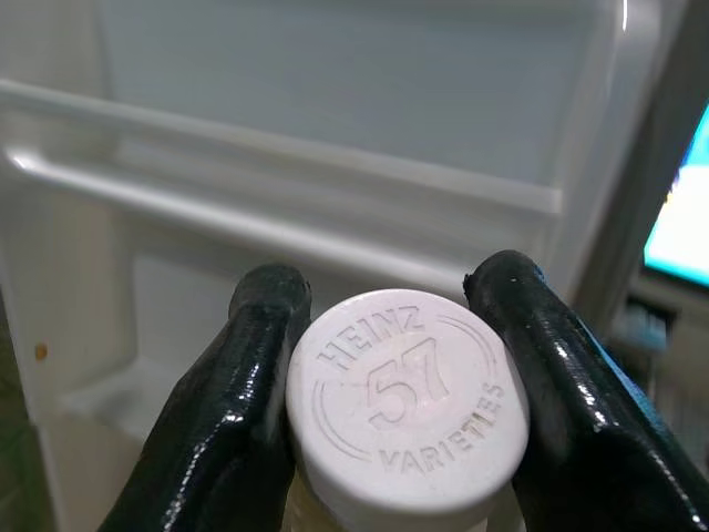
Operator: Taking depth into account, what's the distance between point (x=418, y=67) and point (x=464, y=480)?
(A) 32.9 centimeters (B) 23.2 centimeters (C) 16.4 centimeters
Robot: (B)
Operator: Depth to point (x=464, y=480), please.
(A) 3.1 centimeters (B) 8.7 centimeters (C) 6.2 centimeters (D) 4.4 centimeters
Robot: (C)
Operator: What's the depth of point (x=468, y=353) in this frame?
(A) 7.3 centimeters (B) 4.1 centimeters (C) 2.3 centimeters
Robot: (A)
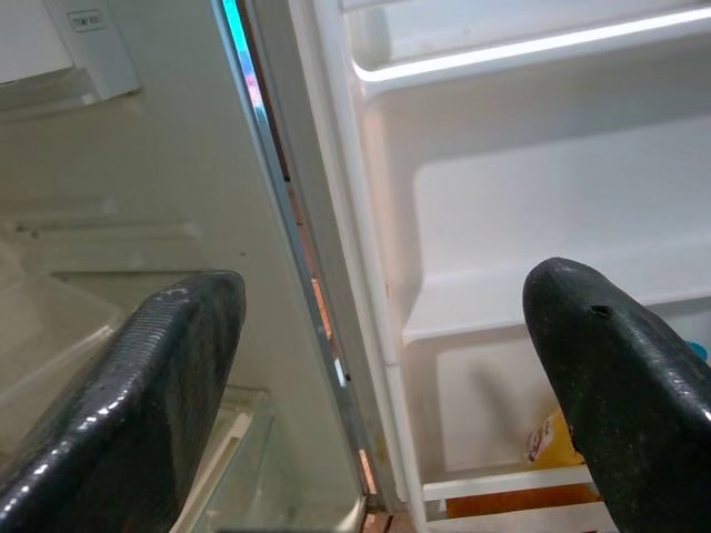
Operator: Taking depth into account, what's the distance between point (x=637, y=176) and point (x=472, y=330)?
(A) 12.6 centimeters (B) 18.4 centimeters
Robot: (B)
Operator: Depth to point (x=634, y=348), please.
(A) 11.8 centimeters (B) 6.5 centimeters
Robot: (B)
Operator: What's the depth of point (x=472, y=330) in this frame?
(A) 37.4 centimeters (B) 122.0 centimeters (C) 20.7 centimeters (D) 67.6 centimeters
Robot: (A)
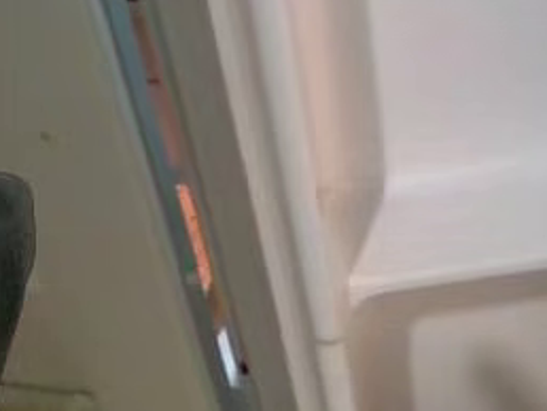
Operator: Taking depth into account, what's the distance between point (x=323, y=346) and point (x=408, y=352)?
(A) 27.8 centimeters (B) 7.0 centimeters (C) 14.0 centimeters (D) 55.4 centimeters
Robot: (C)
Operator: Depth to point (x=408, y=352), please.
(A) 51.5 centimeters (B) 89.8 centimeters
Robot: (A)
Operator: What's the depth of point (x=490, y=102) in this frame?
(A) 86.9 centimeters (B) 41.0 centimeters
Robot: (B)
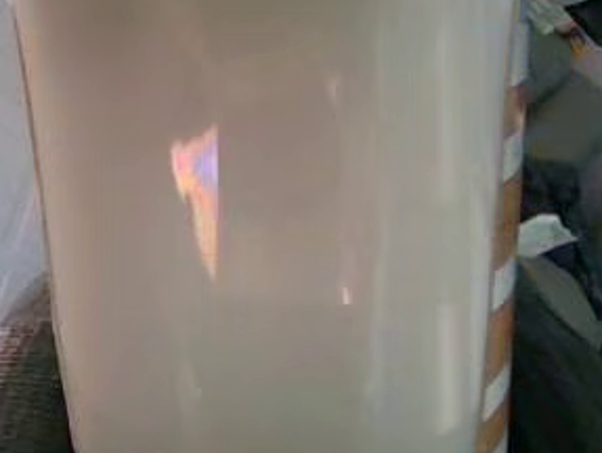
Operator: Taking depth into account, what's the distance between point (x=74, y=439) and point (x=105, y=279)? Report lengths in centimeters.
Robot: 1.3 centimeters
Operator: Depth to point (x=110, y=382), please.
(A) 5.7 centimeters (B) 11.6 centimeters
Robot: (A)
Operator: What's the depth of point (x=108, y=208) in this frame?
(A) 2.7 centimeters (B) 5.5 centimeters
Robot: (B)
